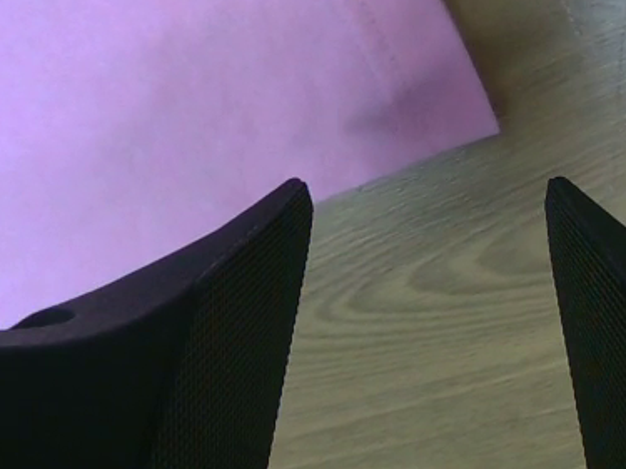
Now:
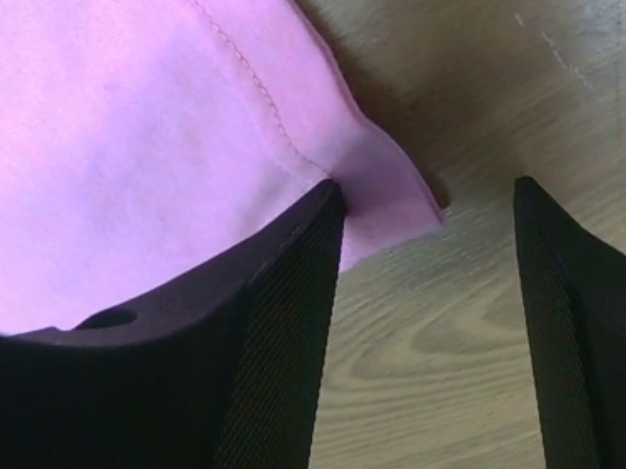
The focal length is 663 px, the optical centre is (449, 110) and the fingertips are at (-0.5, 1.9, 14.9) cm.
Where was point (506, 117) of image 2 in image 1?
[521, 74]
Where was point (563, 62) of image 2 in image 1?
[576, 29]
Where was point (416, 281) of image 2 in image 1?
[420, 221]
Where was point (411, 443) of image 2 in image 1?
[395, 378]
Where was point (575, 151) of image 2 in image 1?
[577, 111]
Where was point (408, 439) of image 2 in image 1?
[392, 374]
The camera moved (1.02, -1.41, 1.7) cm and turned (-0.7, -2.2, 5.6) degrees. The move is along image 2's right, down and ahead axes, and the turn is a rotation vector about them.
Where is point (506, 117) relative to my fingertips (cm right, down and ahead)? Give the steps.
Same point in image 1: (521, 74)
Lens distortion: small
With the camera's turn undone = (521, 74) rotated by (0.7, 2.2, -5.6) degrees = (543, 58)
Shift in y = 58 - 117 = -59 px
Pixels from centre = 58 - 110 = -52 px
Depth = (focal length * move down - pixels from centre * move ahead) / shift = (663 * (-1.41) - (-52) * 1.7) / (-59) = (-934.83 - (-88.4)) / (-59) = -846.43 / (-59) = 14.3 cm
Right of the camera = (x - centre x) * depth / focal length = (506 - 449) * 14.3 / 663 = 1.2 cm
Down from the camera = (y - centre y) * depth / focal length = (117 - 110) * 14.3 / 663 = 0.2 cm
Offset = (right, down, depth) - fingertips = (1.2, 0.2, 14.3) - (-0.5, 1.9, 14.9) = (1.7, -1.7, -0.6) cm
Between the fingers? maybe
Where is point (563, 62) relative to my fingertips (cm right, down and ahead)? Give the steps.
Same point in image 1: (576, 29)
Lens distortion: small
With the camera's turn undone = (576, 29) rotated by (0.7, 2.2, -5.6) degrees = (594, 7)
Shift in y = 7 - 62 = -55 px
Pixels from centre = 7 - 110 = -103 px
Depth = (focal length * move down - pixels from centre * move ahead) / shift = (663 * (-1.41) - (-103) * 1.7) / (-55) = (-934.83 - (-175.1)) / (-55) = -759.73 / (-55) = 13.8 cm
Right of the camera = (x - centre x) * depth / focal length = (563 - 449) * 13.8 / 663 = 2.4 cm
Down from the camera = (y - centre y) * depth / focal length = (62 - 110) * 13.8 / 663 = -1.0 cm
Offset = (right, down, depth) - fingertips = (2.4, -1.0, 13.8) - (-0.5, 1.9, 14.9) = (2.9, -2.9, -1.1) cm
Between the fingers? no
